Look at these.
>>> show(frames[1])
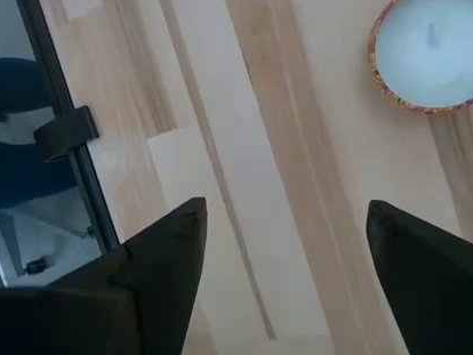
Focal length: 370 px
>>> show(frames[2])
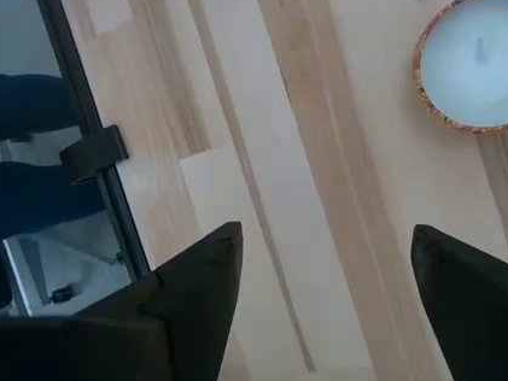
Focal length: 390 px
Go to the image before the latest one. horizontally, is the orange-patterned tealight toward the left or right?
Right
